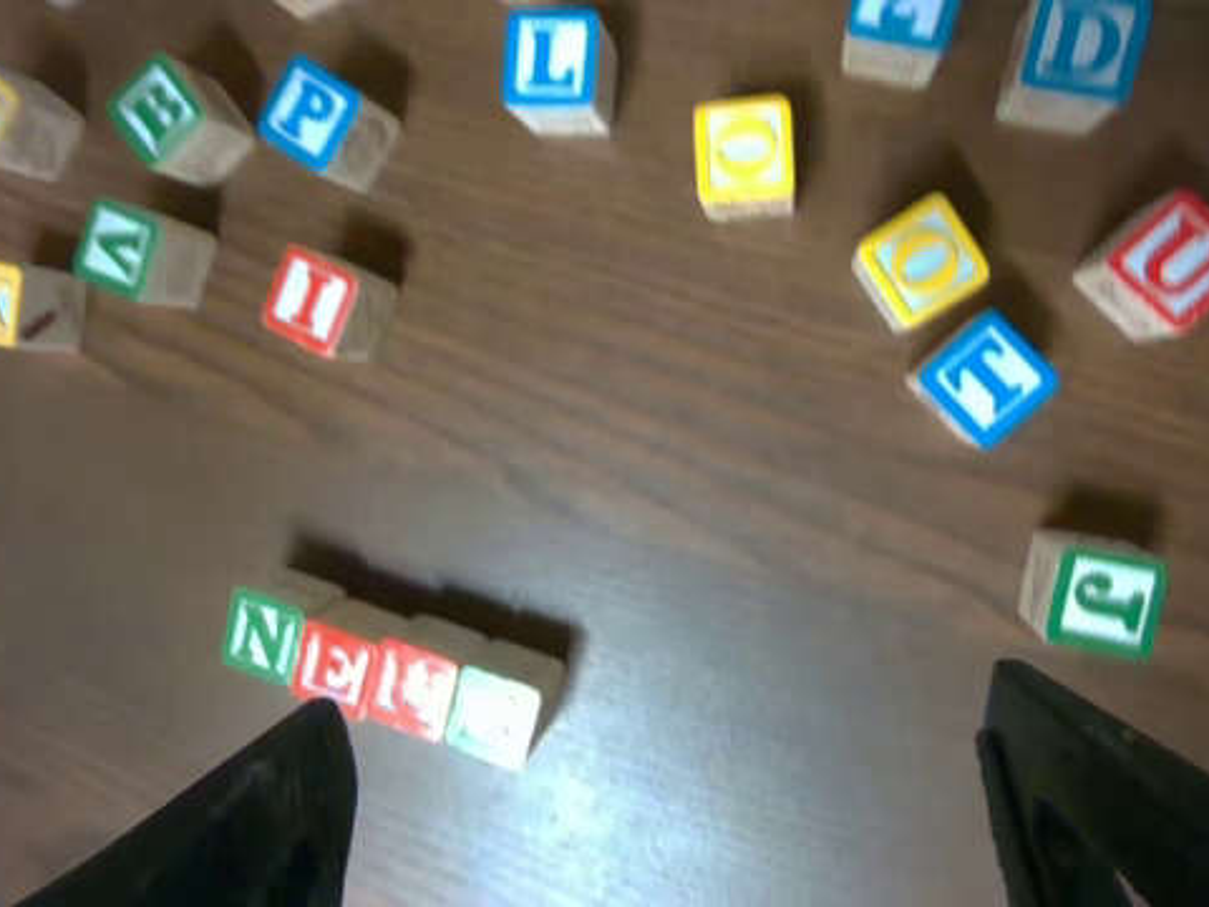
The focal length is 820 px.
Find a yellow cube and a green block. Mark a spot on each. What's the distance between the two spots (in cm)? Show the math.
Yellow cube: at (920, 268), depth ≈ 24.4 cm
Green block: at (265, 621), depth ≈ 29.5 cm
Difference in the image plane ≈ 24.9 cm
Depth difference = 29.5 - 24.4 = 5.1 cm
Total distance = √(difference in the image plane² + depth difference²) = √(24.9² + 5.1²) = 25.4 cm
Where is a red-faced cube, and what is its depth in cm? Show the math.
Location: (1167, 268)
Edges: (1123, 227), (1207, 311)
Apparent span = √((1207 - 1123)² + (311 - 227)²) = 119 px
True span ≈ 3.3 cm
Depth = focal length · true span / apparent span = 820 · 3.3 / 119 = 22.7 cm
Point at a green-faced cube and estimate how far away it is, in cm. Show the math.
Location: (182, 124)
Edges: (144, 161), (219, 87)
Apparent span = √((219 - 144)² + (161 - 87)²) = 105 px
True span ≈ 3.9 cm
Depth = focal length · true span / apparent span = 820 · 3.9 / 105 = 30.5 cm
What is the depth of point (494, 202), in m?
0.298
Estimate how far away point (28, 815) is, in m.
0.360
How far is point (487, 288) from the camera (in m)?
0.301
